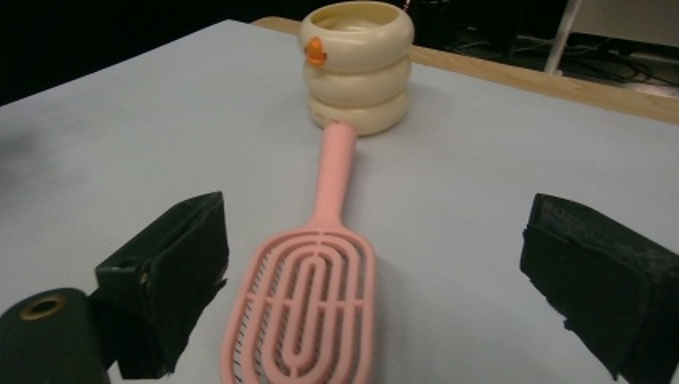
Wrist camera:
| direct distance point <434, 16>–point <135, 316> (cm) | 192.9 |
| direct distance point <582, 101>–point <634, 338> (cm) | 42.1 |
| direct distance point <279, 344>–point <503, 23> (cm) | 186.3 |
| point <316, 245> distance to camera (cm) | 21.4 |
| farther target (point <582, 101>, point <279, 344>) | point <582, 101> |
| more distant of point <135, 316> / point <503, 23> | point <503, 23> |
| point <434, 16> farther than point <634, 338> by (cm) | 164.0 |
